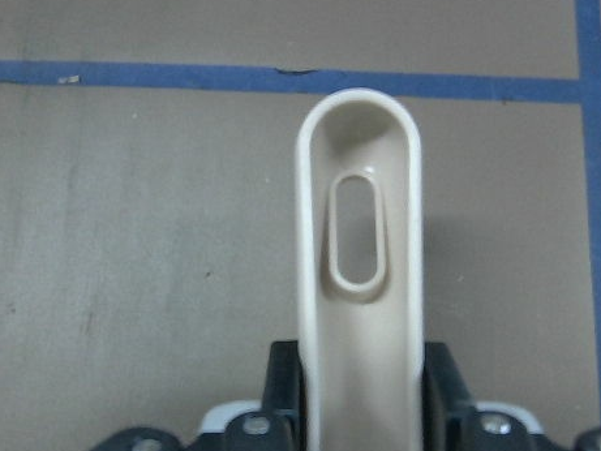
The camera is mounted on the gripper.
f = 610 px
Q1. Along the viewing direction, how far away is the surface at <419, 323>?
A1. 14.5cm

Q2. Guess how far the surface at <1, 219> is from the lens.
A2. 22.0cm

Q3. Which has the lower depth value, the surface at <39, 18> or the surface at <395, 151>?
A3. the surface at <395, 151>

Q4. Where along the depth axis is the surface at <544, 134>, counting from the camera?
A4. 22.0cm

